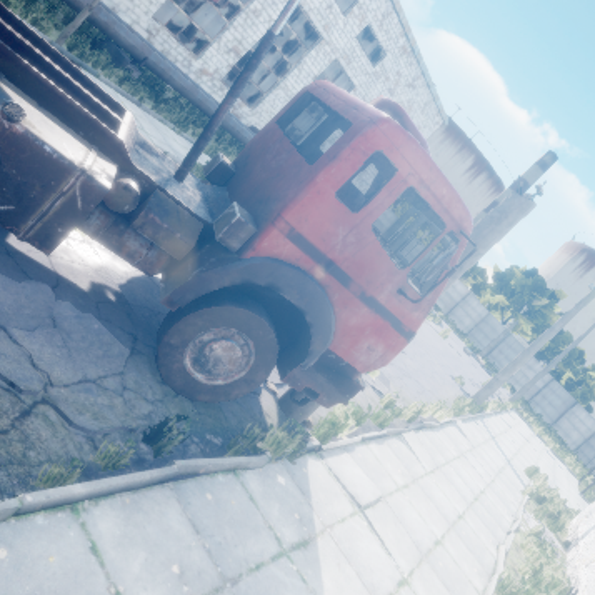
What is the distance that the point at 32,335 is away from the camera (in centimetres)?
524

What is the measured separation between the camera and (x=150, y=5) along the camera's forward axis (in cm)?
2124

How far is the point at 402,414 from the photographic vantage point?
39.9 feet

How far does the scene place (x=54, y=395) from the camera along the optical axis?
4.86m

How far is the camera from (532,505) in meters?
16.0

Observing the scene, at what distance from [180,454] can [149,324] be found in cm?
204

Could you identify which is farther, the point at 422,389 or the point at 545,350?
the point at 545,350

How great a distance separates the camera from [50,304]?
226 inches

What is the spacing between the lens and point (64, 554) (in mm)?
3823

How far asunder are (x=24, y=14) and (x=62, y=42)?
1.21m

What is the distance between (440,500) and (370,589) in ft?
14.6

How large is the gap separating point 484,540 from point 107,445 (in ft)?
26.9

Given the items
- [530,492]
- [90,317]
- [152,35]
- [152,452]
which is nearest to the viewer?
[152,452]

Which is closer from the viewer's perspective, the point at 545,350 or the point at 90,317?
the point at 90,317

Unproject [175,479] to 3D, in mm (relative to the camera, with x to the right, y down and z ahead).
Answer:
(-1046, 1638, 5144)

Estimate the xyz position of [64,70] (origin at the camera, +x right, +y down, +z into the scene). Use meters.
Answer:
(-2.47, -2.49, 6.23)

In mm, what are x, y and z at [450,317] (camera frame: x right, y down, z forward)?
(16018, 2031, 53113)

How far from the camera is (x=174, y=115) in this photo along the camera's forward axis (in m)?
18.1

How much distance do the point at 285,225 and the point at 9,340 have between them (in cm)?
256

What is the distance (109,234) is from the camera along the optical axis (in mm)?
5473

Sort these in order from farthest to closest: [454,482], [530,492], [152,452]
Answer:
[530,492], [454,482], [152,452]

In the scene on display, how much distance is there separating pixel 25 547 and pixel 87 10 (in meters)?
14.0

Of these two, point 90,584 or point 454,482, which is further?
point 454,482
